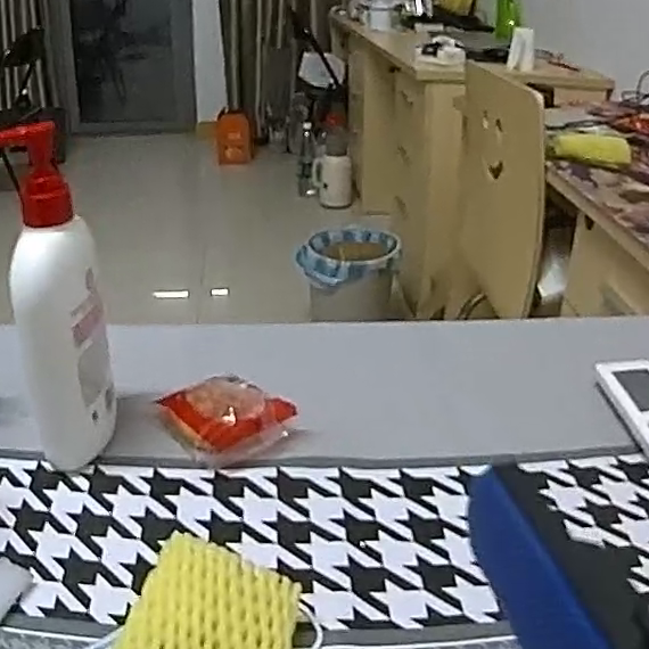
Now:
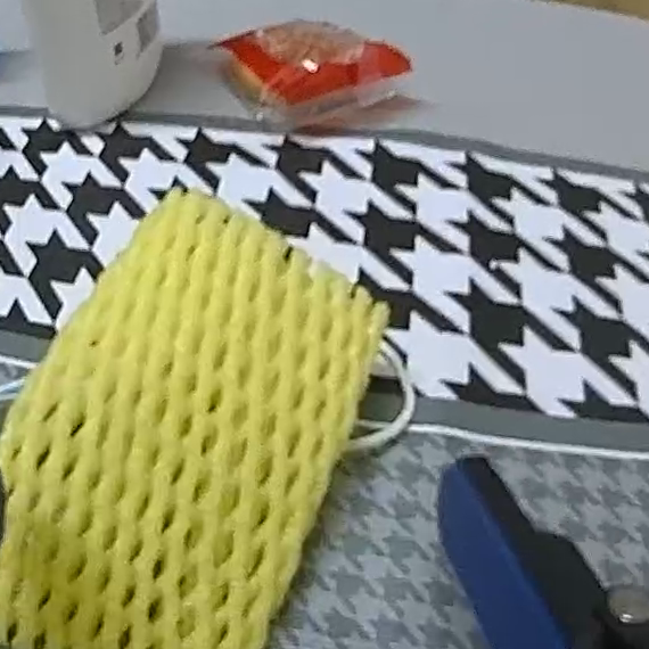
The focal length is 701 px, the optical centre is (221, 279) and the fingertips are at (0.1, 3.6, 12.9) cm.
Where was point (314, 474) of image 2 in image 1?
out of view
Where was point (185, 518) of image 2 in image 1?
out of view
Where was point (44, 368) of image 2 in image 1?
[122, 640]
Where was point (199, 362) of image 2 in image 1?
[205, 628]
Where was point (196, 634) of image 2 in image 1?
out of view
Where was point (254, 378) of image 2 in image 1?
[235, 633]
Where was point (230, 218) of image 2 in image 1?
[206, 547]
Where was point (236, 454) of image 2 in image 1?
out of view
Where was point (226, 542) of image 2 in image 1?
out of view
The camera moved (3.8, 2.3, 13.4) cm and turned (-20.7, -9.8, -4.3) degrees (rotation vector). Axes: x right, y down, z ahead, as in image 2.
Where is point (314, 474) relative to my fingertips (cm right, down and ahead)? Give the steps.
Match in image 1: out of view, so can't triangulate
Depth ≈ 15.2 cm
Right of the camera ≈ 2.1 cm
Down from the camera ≈ 4.4 cm
Offset = (right, down, depth) - fingertips = (2.1, 4.4, 15.2) - (0.1, 3.6, 12.9) = (2.0, 0.8, 2.3) cm
Between the fingers? no
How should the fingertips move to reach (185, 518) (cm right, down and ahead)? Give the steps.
Match in image 1: out of view, so can't triangulate
Depth ≈ 14.0 cm
Right of the camera ≈ -0.8 cm
Down from the camera ≈ 5.0 cm
Offset = (right, down, depth) - fingertips = (-0.8, 5.0, 14.0) - (0.1, 3.6, 12.9) = (-0.9, 1.4, 1.1) cm
Between the fingers? maybe
